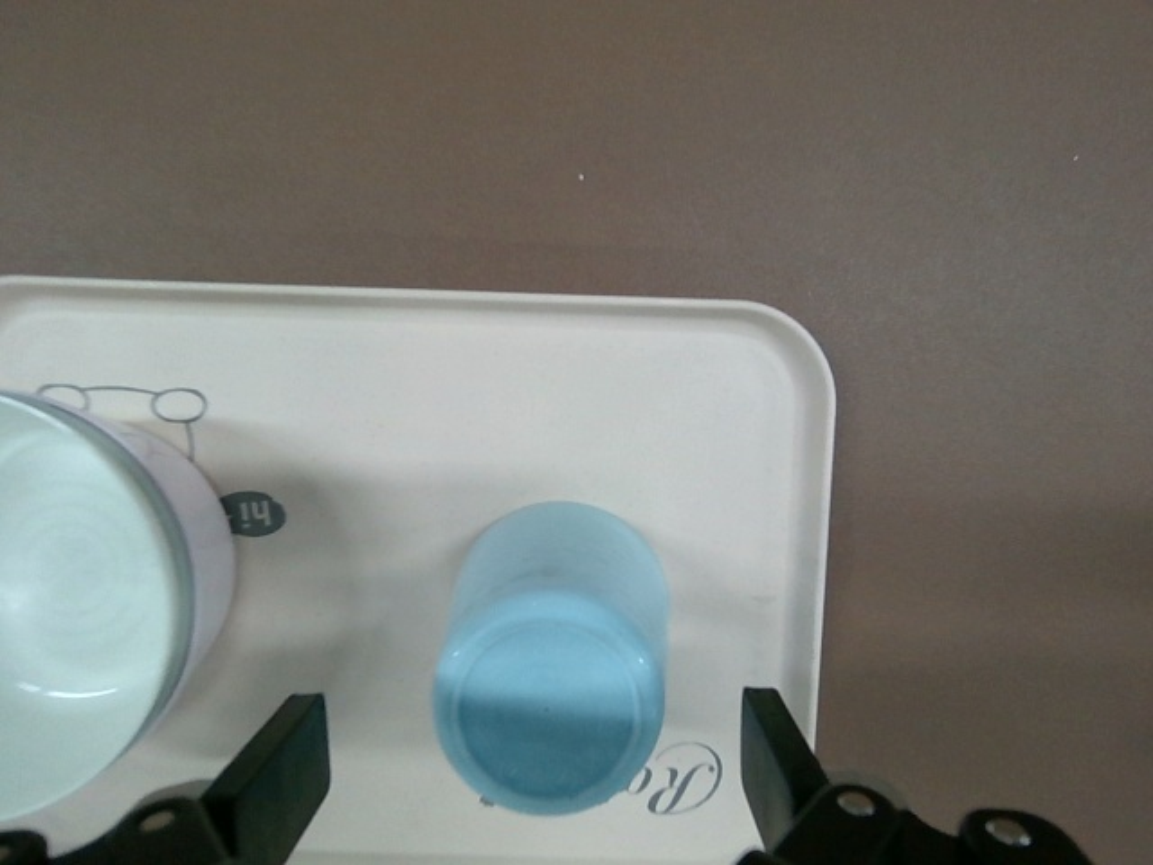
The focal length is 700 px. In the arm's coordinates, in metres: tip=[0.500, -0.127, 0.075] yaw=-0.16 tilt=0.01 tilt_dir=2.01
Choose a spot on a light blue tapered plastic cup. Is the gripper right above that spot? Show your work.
Light blue tapered plastic cup: pixel (550, 658)
Going straight down, the gripper lands at: (538, 704)
Gap right in the picture ≈ 0.004 m
Gap up in the picture ≈ 0.016 m
Picture right, in the arm's axes = (cos(yaw), sin(yaw)) = (cos(-0.16), sin(-0.16)) = (0.987, -0.159)
Picture up, in the arm's axes = (-sin(yaw), cos(yaw)) = (0.159, 0.987)
Move = gap right × picture right + gap up × picture up = 0.004 × (0.987, -0.159) + 0.016 × (0.159, 0.987) = (0.006, 0.015) m
Goal = tip + move = (0.500, -0.127) + (0.006, 0.015) = (0.506, -0.112) m
Length of the move = √(0.006² + 0.015²) = 0.016 m
Lined up (within 0.02 m)? 0.016 < 0.02, so yes
